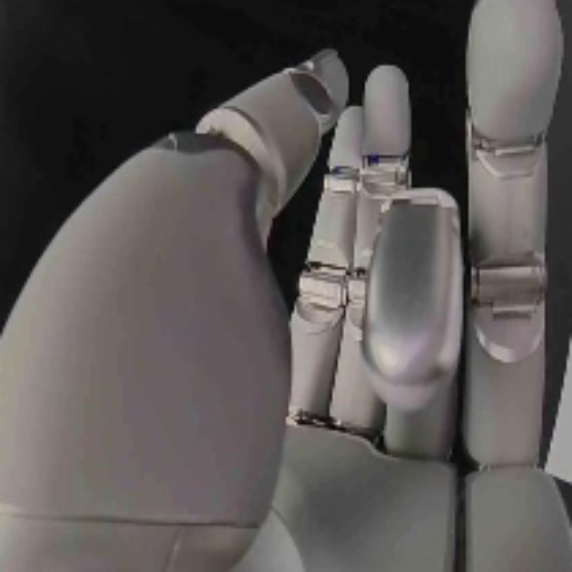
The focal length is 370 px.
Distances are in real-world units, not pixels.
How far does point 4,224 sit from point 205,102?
56.3 centimetres

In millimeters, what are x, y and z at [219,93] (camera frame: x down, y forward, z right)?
(-289, 647, -125)

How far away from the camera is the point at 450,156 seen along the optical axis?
1.821ft

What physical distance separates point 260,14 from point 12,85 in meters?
0.72

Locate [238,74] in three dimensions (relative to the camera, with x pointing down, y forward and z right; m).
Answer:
(-0.318, 0.644, -0.089)

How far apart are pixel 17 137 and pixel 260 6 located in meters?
0.66

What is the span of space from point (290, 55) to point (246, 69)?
3.38 inches

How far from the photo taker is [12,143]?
750 millimetres

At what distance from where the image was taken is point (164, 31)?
2.267 ft

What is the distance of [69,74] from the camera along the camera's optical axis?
28.90 inches

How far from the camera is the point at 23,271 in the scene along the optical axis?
2.283ft

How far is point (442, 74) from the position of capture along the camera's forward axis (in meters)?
0.57

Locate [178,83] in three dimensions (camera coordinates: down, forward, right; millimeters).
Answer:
(-322, 668, -215)

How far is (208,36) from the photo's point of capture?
2.188ft

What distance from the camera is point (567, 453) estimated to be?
217 millimetres

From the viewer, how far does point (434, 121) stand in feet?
1.85

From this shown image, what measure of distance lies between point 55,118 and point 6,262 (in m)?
0.30

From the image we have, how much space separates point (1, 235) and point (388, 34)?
0.94 metres
